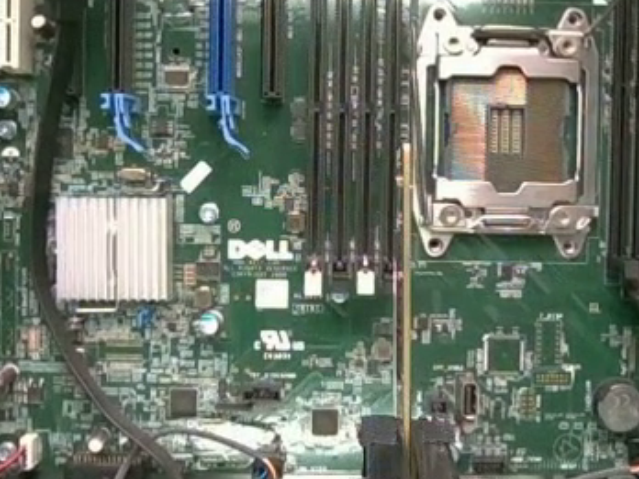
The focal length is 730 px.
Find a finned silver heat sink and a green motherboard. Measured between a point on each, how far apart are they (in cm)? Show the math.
Finned silver heat sink: at (112, 248), depth ≈ 29.2 cm
Green motherboard: at (272, 305), depth ≈ 29.9 cm
Offset across the image ≈ 6.8 cm
Depth offset = 29.9 - 29.2 = 0.7 cm
Distance = √(offset across the image² + depth offset²) = √(6.8² + 0.7²) = 6.8 cm
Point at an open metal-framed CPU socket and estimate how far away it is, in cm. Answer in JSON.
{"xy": [509, 129], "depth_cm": 29.8}
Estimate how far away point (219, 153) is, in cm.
29.7
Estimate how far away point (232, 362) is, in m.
0.30
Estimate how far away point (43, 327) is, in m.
0.30
